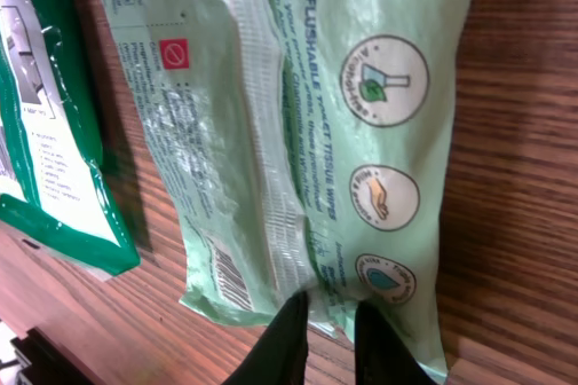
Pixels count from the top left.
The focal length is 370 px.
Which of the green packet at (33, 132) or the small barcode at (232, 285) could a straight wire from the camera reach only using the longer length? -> the green packet
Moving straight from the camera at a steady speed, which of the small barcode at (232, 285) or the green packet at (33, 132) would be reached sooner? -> the small barcode
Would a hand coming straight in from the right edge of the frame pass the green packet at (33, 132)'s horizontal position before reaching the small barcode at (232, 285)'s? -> no
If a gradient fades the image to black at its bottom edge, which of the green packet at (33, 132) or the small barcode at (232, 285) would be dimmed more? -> the small barcode
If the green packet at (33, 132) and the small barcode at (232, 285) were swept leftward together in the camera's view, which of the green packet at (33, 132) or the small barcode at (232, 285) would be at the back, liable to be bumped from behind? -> the small barcode
